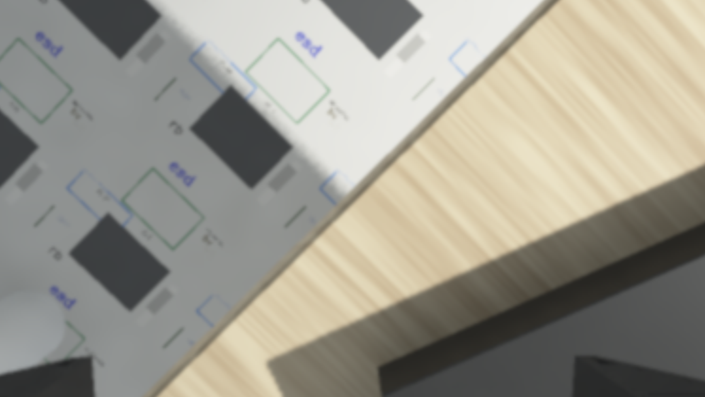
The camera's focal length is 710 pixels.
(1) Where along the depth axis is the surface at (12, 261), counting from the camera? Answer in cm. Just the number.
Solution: 89.0
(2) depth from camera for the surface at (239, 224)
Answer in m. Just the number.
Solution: 0.888
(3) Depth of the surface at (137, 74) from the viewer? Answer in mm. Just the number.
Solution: 864
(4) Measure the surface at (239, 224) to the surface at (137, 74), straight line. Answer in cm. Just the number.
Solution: 22.1
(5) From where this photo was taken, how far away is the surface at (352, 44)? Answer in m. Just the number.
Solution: 0.863
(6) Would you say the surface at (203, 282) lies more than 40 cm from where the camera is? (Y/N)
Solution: Y
